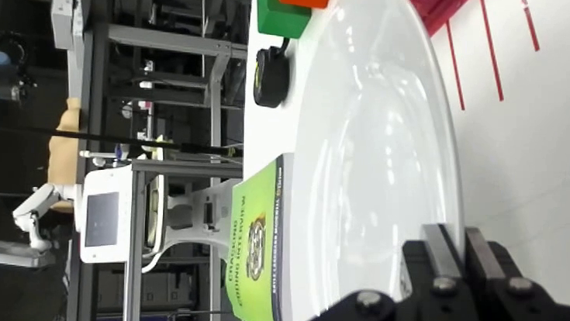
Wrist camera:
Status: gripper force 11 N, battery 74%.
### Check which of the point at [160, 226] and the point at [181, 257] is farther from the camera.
point at [181, 257]

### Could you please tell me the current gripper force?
11 N

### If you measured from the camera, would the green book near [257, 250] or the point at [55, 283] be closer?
green book near [257, 250]

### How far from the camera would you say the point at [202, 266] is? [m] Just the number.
6.67

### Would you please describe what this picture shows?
A dark gripper is at the rim of a shiny white dish on a white surface, with a green book, colourful objects and a small black item nearby, and a cluttered workspace with metal frames and a white robot arm in the background.

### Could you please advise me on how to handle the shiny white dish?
Grip it gently but securely by the rim and avoid knocking it against anything, as it may be breakable.

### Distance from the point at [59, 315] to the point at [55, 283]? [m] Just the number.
0.63

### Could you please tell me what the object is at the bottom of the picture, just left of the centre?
A green book

